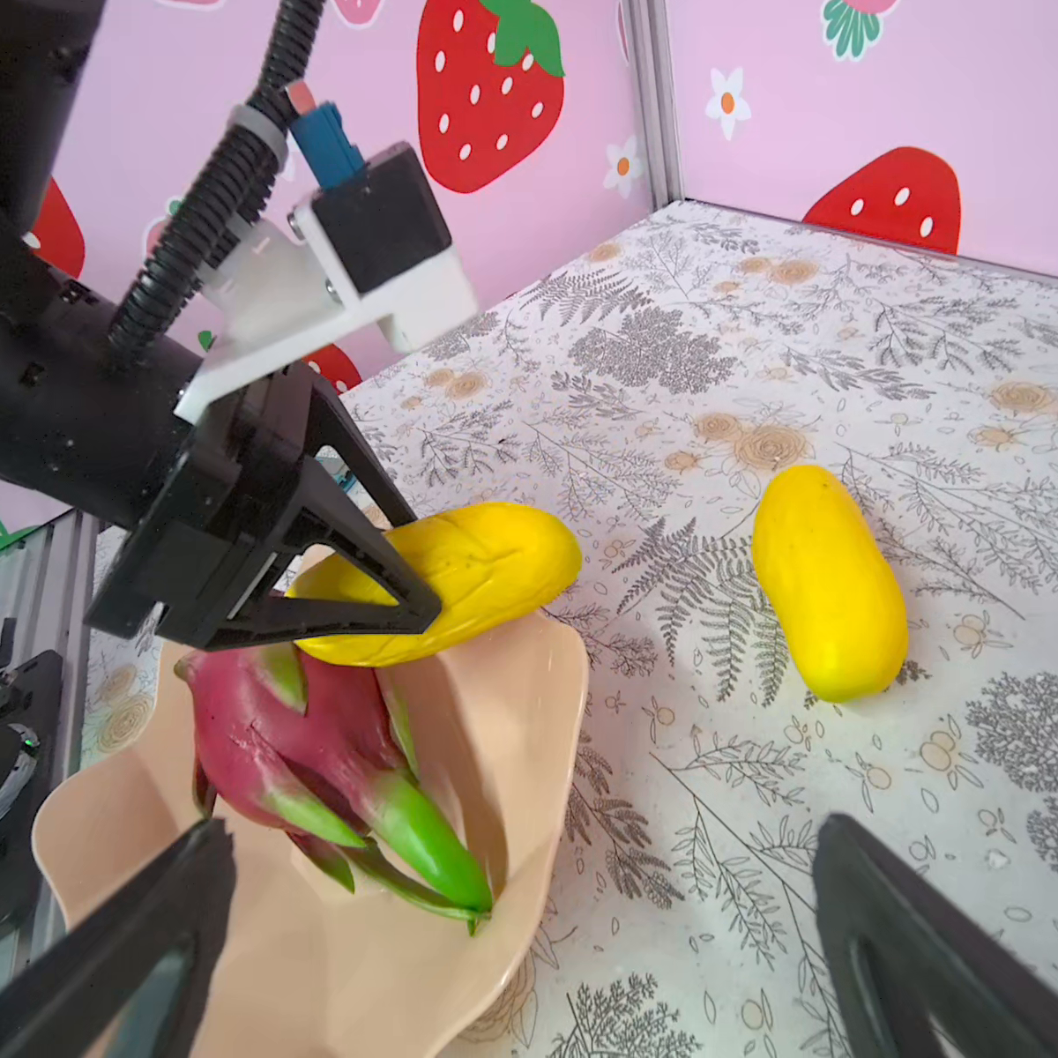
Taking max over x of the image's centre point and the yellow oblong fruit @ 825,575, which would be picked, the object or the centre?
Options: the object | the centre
the object
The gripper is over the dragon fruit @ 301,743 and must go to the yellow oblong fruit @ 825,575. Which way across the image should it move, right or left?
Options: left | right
right
